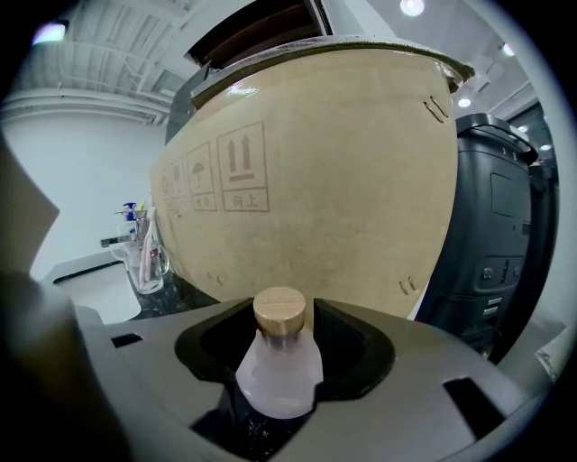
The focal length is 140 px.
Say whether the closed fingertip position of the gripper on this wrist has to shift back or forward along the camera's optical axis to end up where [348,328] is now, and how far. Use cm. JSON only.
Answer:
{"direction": "back", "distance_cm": 4.5}

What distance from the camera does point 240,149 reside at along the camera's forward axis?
0.325 feet

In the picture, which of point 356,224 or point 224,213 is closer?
point 356,224

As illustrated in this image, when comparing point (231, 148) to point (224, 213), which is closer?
point (231, 148)

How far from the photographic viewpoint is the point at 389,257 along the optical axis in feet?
0.277

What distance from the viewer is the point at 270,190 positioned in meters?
0.101

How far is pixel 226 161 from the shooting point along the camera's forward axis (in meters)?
0.108

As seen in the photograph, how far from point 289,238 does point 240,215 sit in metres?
0.051

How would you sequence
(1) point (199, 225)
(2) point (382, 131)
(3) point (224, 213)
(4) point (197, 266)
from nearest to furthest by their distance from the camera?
(2) point (382, 131), (3) point (224, 213), (1) point (199, 225), (4) point (197, 266)

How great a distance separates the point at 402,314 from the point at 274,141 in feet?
0.604

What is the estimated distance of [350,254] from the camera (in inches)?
3.71

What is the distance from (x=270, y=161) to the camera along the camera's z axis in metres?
0.094

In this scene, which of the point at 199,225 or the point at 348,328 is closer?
the point at 348,328

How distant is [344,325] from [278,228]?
81 mm

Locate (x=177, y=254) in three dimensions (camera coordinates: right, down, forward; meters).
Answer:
(-0.227, 0.046, 0.237)

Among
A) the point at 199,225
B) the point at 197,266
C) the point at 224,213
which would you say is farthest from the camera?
the point at 197,266

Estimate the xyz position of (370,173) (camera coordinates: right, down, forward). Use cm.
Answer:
(5.2, -3.6, 7.3)

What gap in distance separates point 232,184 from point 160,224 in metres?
0.280

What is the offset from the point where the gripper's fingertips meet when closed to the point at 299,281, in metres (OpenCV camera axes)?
(0.019, -0.008, 0.013)

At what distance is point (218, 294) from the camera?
19.9cm

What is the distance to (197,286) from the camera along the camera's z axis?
0.773 ft

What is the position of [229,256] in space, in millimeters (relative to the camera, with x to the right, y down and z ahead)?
(-65, 28, 148)

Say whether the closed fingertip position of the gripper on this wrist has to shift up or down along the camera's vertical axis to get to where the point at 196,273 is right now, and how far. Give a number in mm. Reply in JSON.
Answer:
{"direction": "down", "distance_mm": 23}

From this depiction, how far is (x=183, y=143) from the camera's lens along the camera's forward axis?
127mm

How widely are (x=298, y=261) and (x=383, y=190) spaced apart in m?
0.081

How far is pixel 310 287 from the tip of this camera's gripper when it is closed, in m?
0.030
